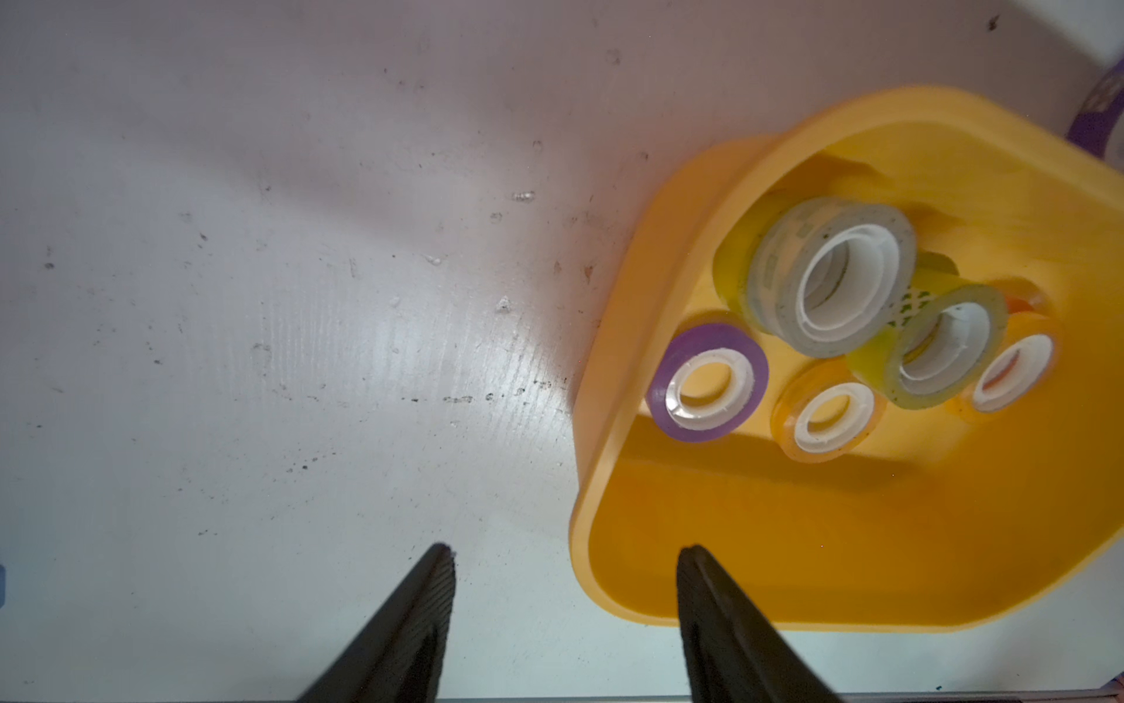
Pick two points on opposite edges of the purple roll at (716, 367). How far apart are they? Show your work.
Physical size ≈ 5.4 cm
Endpoints: (682, 440), (736, 327)
Apparent size = √((736 - 682)² + (440 - 327)²) = 125 px
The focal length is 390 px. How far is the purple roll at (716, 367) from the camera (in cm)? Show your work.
Distance = focal length × physical size / apparent size = 390 × 5.4 / 125 = 16.8 cm
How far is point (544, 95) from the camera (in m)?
0.122
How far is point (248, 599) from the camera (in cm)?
20.0
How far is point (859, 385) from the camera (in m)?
0.184
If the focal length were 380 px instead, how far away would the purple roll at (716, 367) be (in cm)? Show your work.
Distance = focal length × physical size / apparent size = 380 × 5.4 / 125 = 16.4 cm
